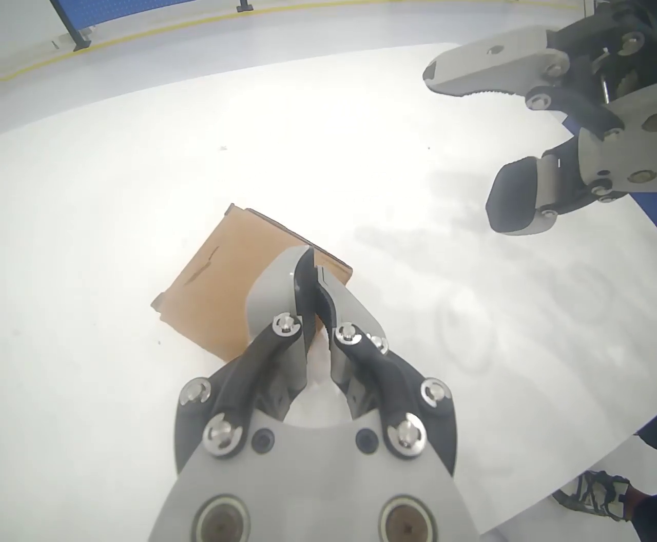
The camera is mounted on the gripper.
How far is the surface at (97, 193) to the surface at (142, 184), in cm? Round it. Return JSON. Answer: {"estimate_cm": 6}
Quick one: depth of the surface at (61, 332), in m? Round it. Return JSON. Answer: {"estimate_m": 0.20}
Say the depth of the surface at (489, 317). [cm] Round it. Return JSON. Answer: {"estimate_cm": 21}
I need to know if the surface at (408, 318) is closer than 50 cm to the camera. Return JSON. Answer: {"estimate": true}
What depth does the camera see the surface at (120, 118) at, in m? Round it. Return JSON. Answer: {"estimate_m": 0.33}
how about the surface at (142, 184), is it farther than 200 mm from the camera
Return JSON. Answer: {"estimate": true}
